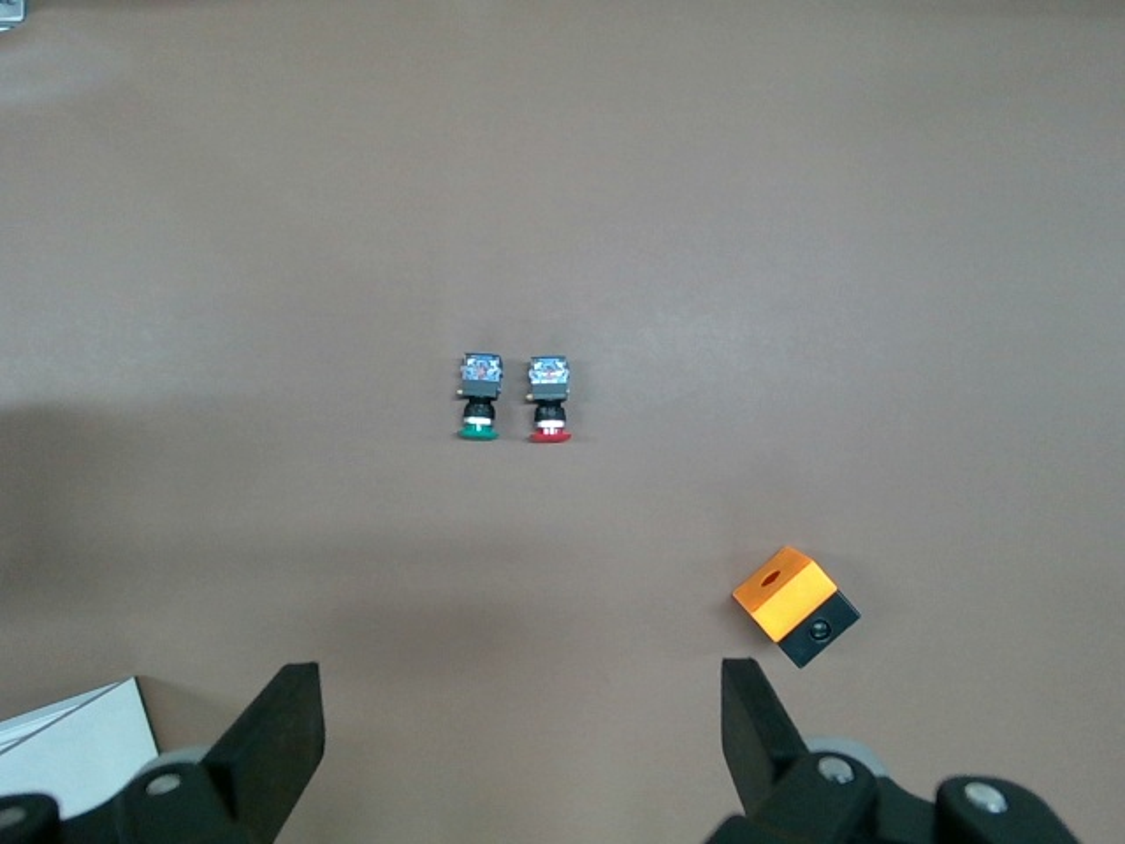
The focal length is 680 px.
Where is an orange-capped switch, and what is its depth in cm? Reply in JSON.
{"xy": [795, 602], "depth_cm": 58.4}
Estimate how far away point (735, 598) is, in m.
0.656
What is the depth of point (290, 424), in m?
0.657
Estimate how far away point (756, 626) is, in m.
0.656
